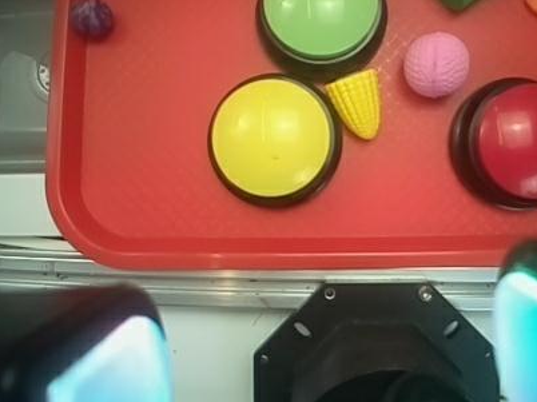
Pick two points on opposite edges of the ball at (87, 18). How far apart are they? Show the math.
Physical span ≈ 2.7 cm
Edges: (70, 18), (114, 18)
Apparent span = 114 − 70 = 44 px
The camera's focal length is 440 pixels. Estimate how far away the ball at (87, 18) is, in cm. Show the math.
Distance from the camera = focal length × physical span ÷ apparent span = 440 × 2.7 ÷ 44 = 27.0 cm
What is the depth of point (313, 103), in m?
0.27
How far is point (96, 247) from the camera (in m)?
0.28
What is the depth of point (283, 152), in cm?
26.0
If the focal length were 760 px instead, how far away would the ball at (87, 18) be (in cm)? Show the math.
Distance from the camera = focal length × physical span ÷ apparent span = 760 × 2.7 ÷ 44 = 46.6 cm
